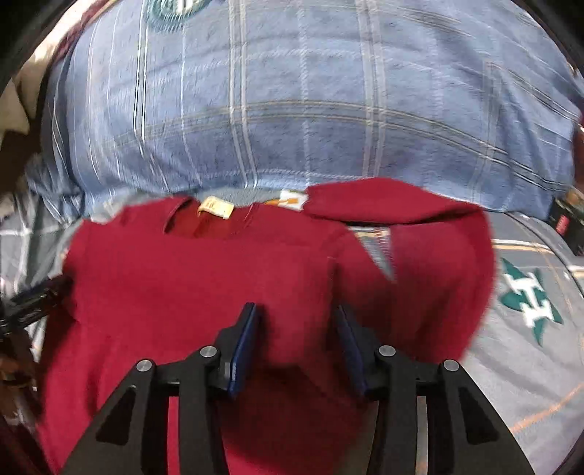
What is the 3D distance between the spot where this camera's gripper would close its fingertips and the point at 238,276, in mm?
42

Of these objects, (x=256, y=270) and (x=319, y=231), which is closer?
(x=256, y=270)

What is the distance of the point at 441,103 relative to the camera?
6.90 inches

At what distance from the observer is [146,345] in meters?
0.111

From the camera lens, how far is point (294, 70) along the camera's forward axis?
0.190 metres

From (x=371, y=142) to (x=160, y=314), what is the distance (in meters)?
0.260

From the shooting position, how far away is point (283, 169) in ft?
0.866

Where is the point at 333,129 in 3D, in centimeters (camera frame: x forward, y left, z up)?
(22.2, -4.3, 12.9)

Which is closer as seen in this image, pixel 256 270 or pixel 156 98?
pixel 256 270

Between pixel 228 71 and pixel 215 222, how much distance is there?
18.3cm

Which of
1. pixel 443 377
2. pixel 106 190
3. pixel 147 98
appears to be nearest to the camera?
pixel 443 377

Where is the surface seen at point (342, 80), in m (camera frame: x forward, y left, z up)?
(0.189, -0.053, 0.179)

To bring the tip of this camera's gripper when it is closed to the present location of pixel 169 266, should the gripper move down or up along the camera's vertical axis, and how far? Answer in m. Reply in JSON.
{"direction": "up", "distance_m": 0.022}

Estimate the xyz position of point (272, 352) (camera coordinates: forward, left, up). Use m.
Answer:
(0.108, 0.011, -0.055)

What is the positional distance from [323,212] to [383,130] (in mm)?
123

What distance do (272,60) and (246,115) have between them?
0.074 metres

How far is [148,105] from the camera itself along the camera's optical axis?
213 millimetres

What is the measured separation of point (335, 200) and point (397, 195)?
0.203ft

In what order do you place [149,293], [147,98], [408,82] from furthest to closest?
[147,98], [408,82], [149,293]

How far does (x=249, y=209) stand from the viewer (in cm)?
22.5

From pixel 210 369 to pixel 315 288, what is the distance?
77 mm

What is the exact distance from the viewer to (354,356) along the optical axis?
3.17 inches

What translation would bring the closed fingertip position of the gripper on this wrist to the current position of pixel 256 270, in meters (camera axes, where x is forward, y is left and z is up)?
(0.011, 0.025, 0.021)

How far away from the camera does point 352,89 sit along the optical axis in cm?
19.3

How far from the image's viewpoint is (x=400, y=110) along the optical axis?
0.637ft

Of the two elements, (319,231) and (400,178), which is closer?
(319,231)

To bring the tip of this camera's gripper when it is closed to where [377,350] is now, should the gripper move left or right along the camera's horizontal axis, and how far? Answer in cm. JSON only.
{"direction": "right", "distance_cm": 3.1}
